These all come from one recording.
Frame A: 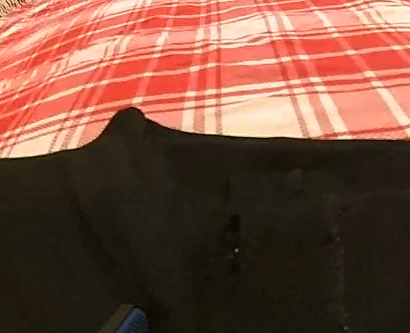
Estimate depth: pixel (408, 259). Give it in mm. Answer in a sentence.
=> Pixel (408, 259) sits about 103 mm away.
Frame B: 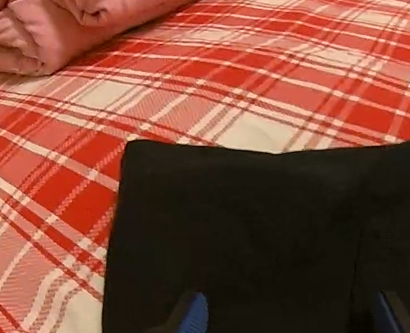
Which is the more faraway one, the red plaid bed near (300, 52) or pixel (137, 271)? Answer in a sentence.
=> The red plaid bed near (300, 52) lies farther out.
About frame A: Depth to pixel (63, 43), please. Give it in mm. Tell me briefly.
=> Looks like 420 mm.
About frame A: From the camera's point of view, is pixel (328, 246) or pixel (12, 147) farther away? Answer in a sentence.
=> It would be pixel (12, 147).
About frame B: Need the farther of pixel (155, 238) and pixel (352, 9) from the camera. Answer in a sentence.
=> The more distant is pixel (352, 9).
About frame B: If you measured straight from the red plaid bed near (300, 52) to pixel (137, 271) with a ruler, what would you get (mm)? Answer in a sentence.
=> I get 289 mm.
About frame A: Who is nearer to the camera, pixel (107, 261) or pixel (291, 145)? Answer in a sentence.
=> Pixel (107, 261) is closer to the camera.
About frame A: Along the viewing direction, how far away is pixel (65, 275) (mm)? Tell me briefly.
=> Roughly 123 mm.
